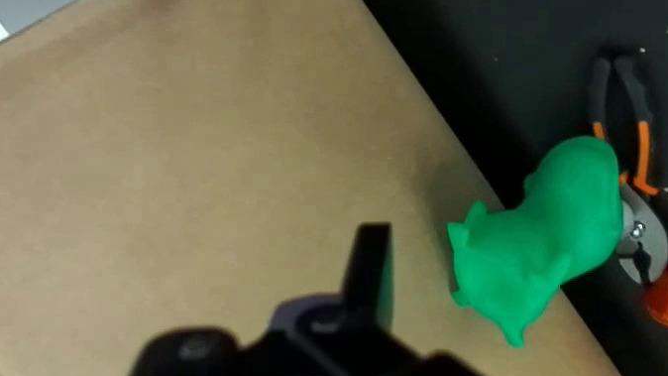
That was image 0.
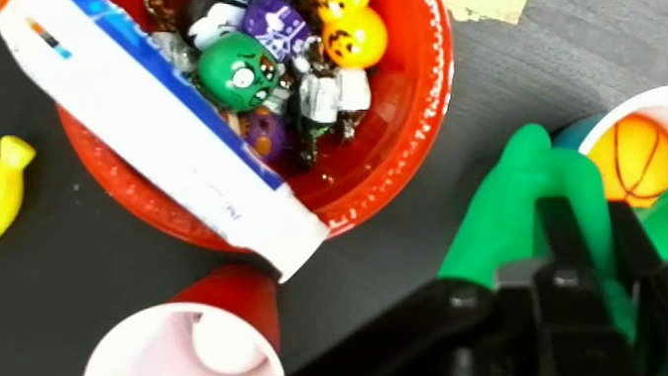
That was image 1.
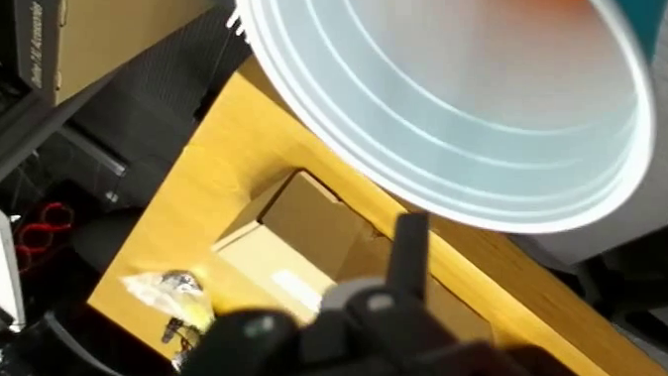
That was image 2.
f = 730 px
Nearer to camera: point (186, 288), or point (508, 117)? Point (508, 117).
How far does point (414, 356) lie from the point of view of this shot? 4.0 in.
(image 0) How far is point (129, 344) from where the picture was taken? 14.4 in.
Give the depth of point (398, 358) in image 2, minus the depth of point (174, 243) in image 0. -11.0 in.
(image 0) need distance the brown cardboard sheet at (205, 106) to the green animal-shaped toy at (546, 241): 8.1 in.
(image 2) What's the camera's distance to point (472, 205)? 7.2 in.
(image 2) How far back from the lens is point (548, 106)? 7.4 in.
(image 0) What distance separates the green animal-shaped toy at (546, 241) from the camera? 16.3 in.
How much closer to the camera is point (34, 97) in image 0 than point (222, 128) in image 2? 2.6 in.
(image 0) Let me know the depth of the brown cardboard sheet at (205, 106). 15.9 in.
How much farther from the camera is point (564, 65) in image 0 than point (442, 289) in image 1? 12.8 in.
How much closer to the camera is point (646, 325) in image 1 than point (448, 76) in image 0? 14.4 in.
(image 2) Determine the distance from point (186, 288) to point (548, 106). 22.3 in.
